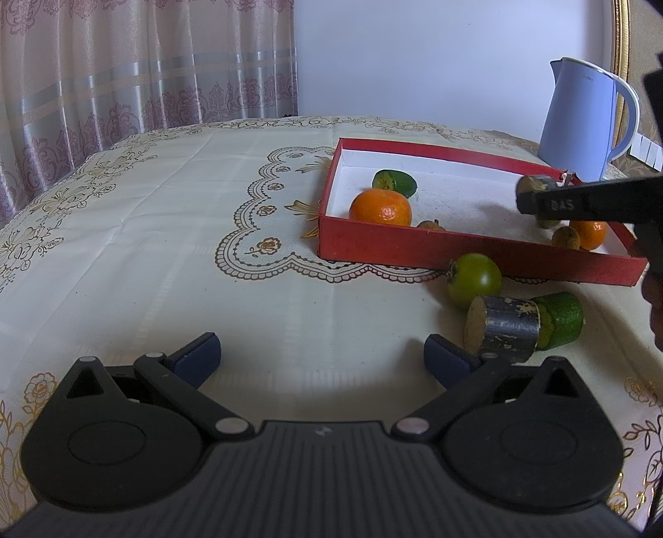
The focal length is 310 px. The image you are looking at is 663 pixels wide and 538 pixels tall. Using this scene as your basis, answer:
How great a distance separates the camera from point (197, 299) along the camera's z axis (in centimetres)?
17.9

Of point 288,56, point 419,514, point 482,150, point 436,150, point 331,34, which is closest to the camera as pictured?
point 419,514

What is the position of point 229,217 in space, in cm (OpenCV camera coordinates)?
(-8.1, -3.9, 25.7)

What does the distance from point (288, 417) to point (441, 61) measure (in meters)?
1.181

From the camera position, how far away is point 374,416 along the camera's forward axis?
0.401ft

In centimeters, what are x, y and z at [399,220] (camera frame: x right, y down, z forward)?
(5.2, -2.9, 20.6)

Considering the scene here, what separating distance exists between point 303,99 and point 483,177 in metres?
1.083

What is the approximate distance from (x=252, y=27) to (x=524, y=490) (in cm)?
129.1

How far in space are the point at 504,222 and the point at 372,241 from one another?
6.16 inches

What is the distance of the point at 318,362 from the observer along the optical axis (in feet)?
0.480

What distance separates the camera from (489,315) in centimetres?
13.1

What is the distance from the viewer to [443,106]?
98.2 centimetres

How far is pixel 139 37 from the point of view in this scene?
1.755 feet

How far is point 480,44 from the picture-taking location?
0.779m

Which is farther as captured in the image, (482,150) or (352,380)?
(482,150)

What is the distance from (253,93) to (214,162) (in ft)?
2.829

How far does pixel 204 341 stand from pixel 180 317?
55mm

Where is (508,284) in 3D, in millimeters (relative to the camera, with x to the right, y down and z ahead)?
(131, 16, 191)

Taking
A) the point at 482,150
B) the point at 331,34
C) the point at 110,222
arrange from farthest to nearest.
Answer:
1. the point at 331,34
2. the point at 482,150
3. the point at 110,222

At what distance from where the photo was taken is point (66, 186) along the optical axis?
35.0cm

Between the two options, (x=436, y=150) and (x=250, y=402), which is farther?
(x=436, y=150)

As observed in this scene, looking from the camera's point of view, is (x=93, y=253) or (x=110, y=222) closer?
(x=93, y=253)

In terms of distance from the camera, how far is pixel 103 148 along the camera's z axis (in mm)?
640
